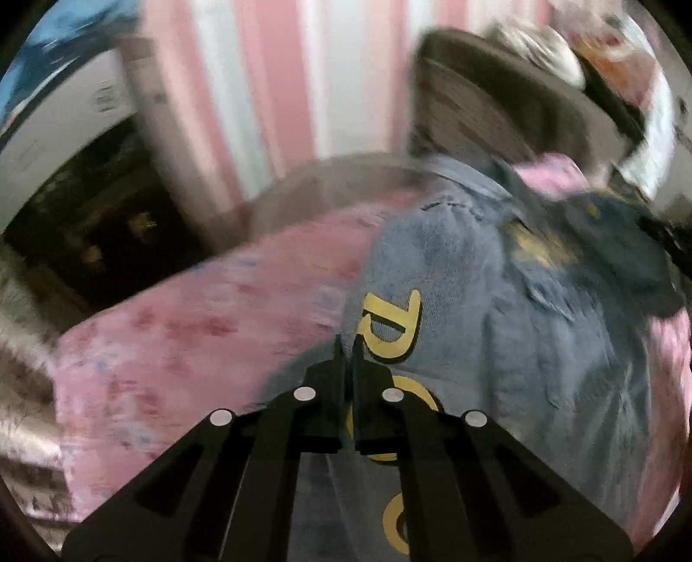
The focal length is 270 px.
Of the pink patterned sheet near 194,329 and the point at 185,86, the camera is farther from the point at 185,86.
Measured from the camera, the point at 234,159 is 24.5 in away.
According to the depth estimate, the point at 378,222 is 11.5 in from the camera.
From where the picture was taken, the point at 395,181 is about 27.8 in away.
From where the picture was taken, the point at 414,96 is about 26.3 in away.
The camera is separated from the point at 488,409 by 5.3 in.
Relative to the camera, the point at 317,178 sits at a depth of 27.9 in.
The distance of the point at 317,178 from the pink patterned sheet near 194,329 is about 23.0 in.
